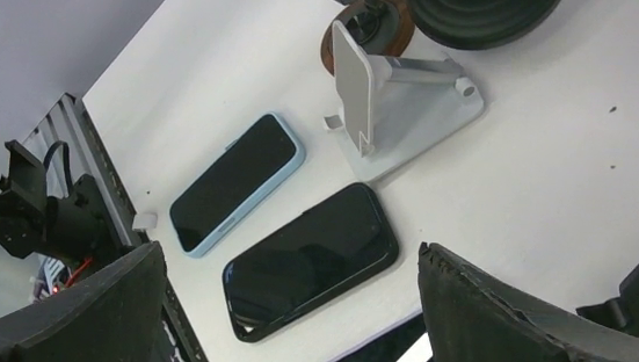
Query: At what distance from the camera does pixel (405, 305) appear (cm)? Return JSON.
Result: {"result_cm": 34.7}
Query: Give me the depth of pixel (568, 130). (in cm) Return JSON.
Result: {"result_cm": 34.1}
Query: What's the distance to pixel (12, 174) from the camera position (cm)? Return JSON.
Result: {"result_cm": 44.4}
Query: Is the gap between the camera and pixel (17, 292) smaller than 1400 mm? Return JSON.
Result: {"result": true}
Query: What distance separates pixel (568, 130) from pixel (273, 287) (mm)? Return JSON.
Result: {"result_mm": 241}
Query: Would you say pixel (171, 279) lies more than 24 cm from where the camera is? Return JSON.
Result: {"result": true}
